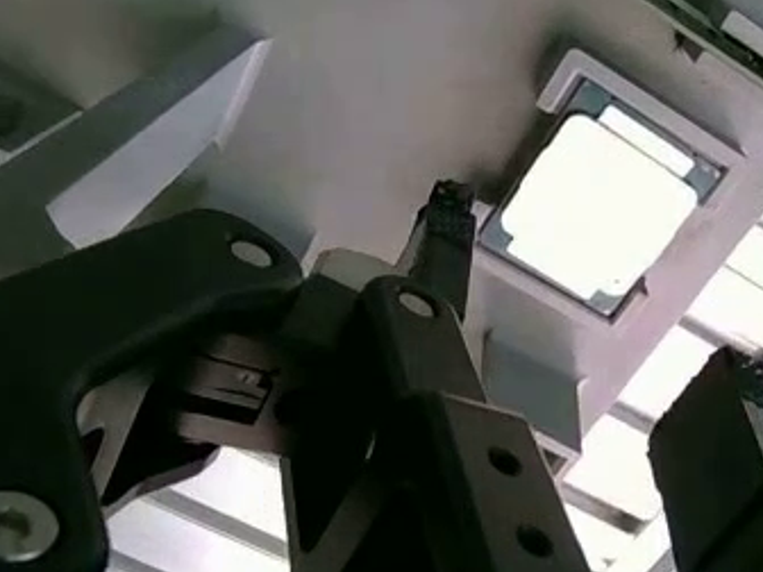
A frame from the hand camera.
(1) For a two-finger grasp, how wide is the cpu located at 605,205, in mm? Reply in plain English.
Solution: In reality, the cpu located at 605,205 is 43 mm wide.
